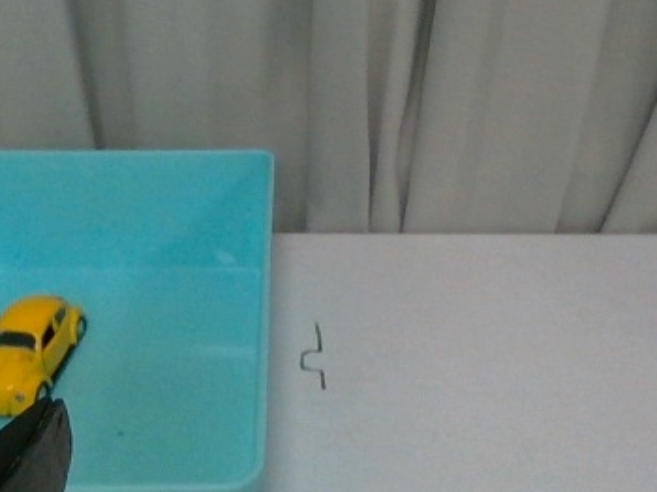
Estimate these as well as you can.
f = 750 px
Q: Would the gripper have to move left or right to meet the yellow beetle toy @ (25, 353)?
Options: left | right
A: left
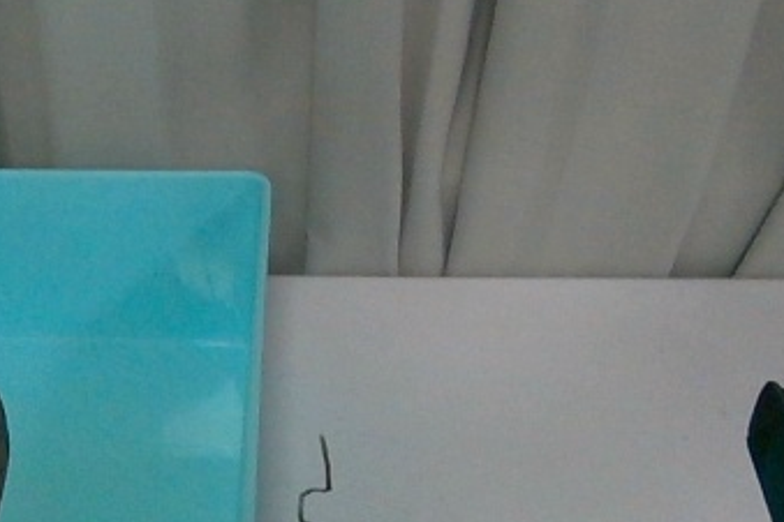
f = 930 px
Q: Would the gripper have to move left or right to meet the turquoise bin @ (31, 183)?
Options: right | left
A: left
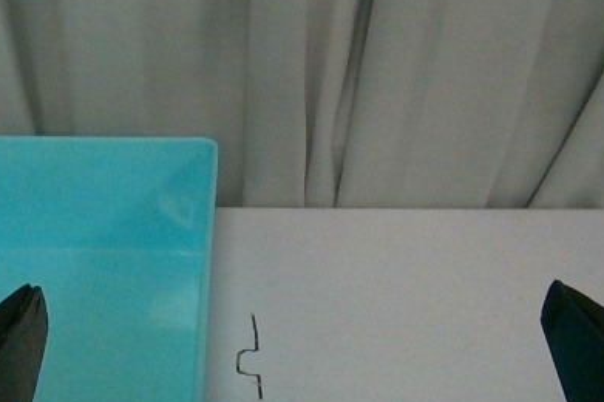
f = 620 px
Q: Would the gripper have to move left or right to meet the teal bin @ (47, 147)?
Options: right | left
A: left
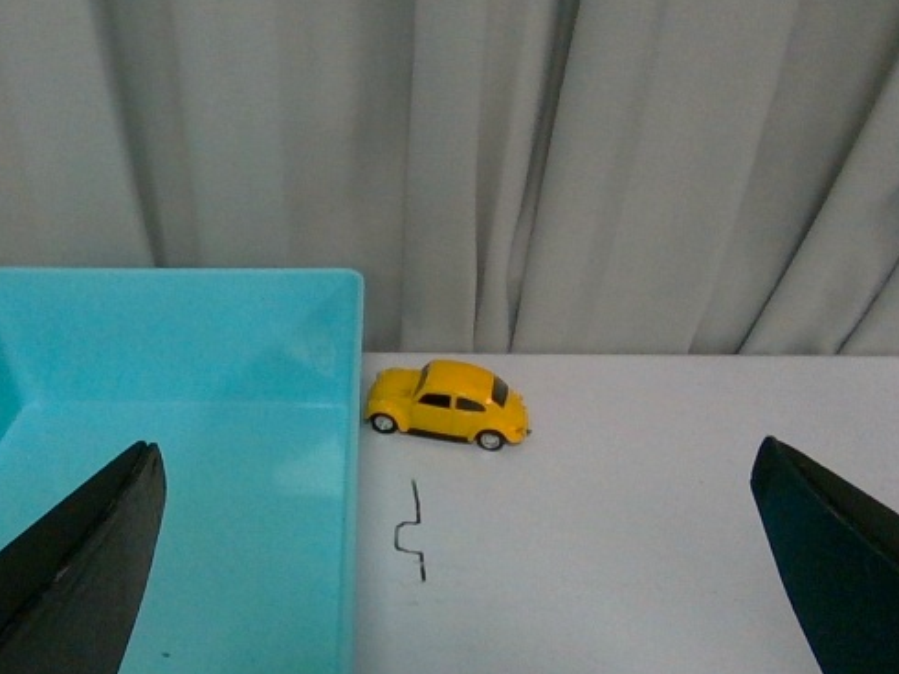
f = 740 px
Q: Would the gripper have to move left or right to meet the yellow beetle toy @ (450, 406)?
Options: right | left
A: right
